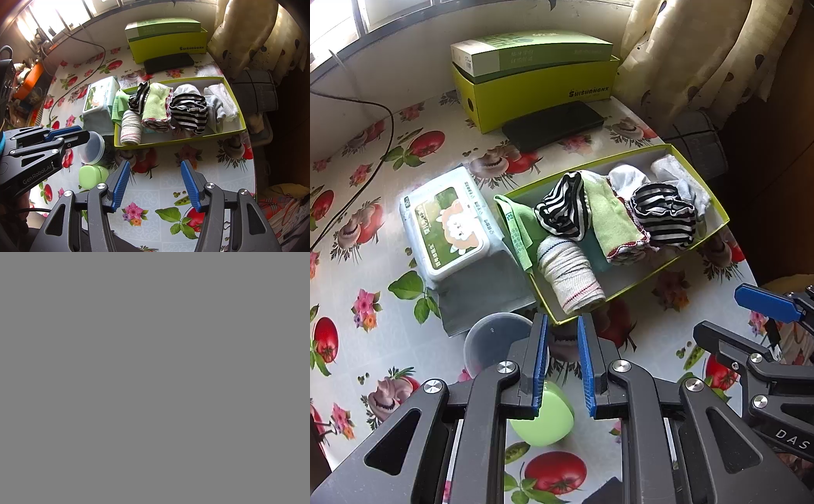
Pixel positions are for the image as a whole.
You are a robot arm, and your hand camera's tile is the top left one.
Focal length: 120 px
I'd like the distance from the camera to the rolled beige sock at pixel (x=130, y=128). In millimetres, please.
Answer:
232
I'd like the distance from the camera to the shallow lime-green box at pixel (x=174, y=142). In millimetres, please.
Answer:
226
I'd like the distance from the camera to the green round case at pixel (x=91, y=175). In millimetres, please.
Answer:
195
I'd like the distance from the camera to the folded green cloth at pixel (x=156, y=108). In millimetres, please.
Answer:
218
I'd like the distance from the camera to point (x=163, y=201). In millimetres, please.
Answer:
211
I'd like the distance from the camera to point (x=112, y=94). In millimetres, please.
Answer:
275
